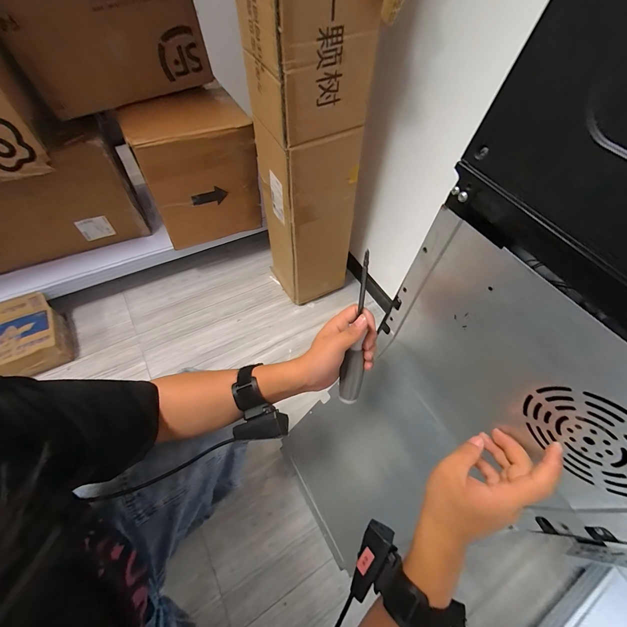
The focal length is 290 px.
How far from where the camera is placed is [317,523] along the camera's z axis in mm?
684

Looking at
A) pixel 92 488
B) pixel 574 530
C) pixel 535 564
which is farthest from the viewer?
pixel 535 564

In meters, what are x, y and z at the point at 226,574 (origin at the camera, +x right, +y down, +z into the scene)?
(-0.192, 0.578, 0.638)

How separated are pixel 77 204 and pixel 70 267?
0.191 meters

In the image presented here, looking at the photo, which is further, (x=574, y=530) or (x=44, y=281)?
(x=44, y=281)

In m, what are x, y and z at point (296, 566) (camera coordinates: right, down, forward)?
(-0.039, 0.570, 0.649)

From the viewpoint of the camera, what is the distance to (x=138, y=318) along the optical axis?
0.941 m

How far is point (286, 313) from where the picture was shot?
1.002m

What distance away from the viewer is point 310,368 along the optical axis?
0.356 metres

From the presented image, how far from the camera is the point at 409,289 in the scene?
36.4cm

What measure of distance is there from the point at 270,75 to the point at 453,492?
71.9cm

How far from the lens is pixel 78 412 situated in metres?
0.269

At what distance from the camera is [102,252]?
0.901 metres

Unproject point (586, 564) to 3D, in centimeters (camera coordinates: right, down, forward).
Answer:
(60.0, 55.2, 63.4)

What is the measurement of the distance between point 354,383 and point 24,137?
2.656ft

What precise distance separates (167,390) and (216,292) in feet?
2.326

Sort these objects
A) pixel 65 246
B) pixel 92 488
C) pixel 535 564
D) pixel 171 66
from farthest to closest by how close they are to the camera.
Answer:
1. pixel 65 246
2. pixel 171 66
3. pixel 535 564
4. pixel 92 488

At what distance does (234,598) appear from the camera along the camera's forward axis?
61.7cm

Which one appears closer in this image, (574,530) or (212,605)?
(574,530)

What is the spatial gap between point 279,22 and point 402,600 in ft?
2.398

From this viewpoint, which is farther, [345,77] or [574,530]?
[345,77]

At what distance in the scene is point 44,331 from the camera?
0.798m

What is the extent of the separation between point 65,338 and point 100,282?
195mm
